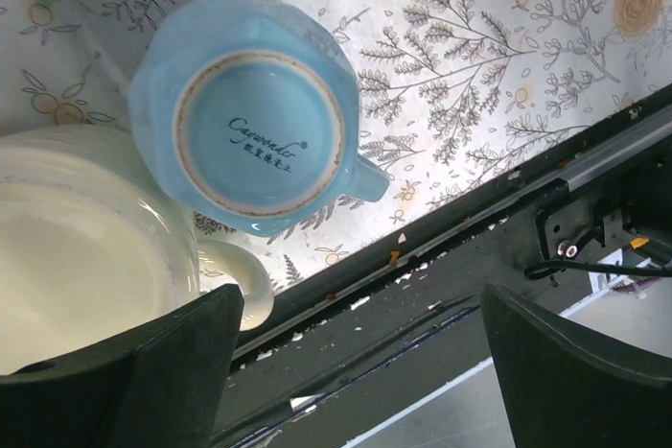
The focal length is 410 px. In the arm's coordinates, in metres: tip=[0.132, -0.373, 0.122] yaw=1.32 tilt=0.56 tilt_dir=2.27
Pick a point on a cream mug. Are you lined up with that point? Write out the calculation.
Cream mug: pixel (84, 254)
Going straight down, the gripper lands at: (302, 195)
Error right in the image ≈ -0.091 m
Error up in the image ≈ 0.015 m, ignoring height (the point only appears below the landing spot because of the viewpoint)
Image right, in the arm's axes = (cos(yaw), sin(yaw)) = (cos(1.32), sin(1.32)) = (0.248, 0.969)
Image up, in the arm's axes = (-sin(yaw), cos(yaw)) = (-0.969, 0.248)
Move = error right × image right + error up × image up = -0.091 × (0.248, 0.969) + 0.015 × (-0.969, 0.248) = (-0.037, -0.084) m
New position = tip + move = (0.132, -0.373) + (-0.037, -0.084) = (0.095, -0.457) m
Length of the move = √((-0.037)² + (-0.084)²) = 0.092 m
Lined up (within 0.02 m)? 0.092 ≥ 0.02, so no
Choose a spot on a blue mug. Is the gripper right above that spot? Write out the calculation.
Blue mug: pixel (244, 91)
Going straight down, the gripper lands at: (302, 195)
Error right in the image ≈ -0.034 m
Error up in the image ≈ 0.068 m
Image right, in the arm's axes = (cos(yaw), sin(yaw)) = (cos(1.32), sin(1.32)) = (0.248, 0.969)
Image up, in the arm's axes = (-sin(yaw), cos(yaw)) = (-0.969, 0.248)
Move = error right × image right + error up × image up = -0.034 × (0.248, 0.969) + 0.068 × (-0.969, 0.248) = (-0.074, -0.016) m
New position = tip + move = (0.132, -0.373) + (-0.074, -0.016) = (0.058, -0.389) m
Length of the move = √((-0.074)² + (-0.016)²) = 0.076 m
Lined up (within 0.02 m)? 0.076 ≥ 0.02, so no
